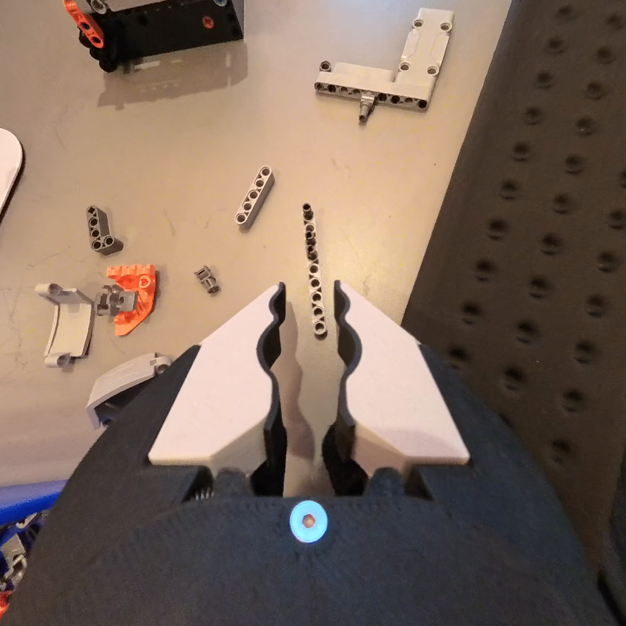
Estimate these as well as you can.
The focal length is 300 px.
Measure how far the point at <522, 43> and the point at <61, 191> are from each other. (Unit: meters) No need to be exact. 0.29 m
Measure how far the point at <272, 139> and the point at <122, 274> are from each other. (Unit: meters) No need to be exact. 0.12 m
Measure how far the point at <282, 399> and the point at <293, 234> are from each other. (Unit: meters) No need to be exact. 0.09 m
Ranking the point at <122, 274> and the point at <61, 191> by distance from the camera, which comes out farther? The point at <61, 191>
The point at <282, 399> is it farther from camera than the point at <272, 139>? No
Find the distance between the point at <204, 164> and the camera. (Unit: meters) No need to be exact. 0.19 m
